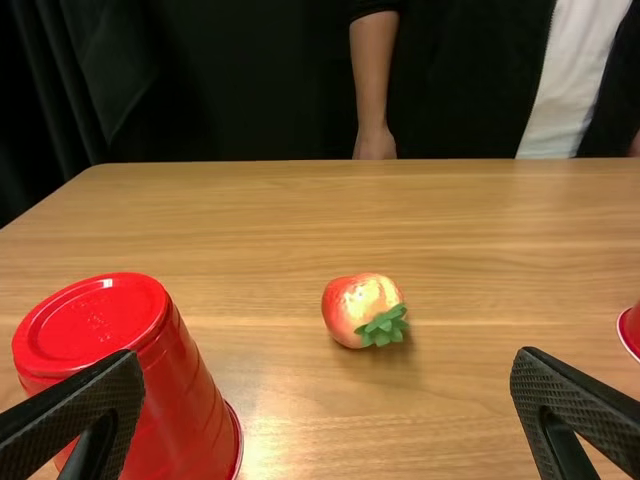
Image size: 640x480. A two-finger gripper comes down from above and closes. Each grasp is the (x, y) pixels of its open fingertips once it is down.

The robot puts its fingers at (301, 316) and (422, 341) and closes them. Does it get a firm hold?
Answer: Yes

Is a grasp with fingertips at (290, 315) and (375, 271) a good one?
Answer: No

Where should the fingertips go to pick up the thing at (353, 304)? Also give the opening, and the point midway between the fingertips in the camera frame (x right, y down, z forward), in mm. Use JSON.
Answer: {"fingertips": [[307, 334], [420, 313]], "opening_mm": 86, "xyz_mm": [31, 62, 285]}

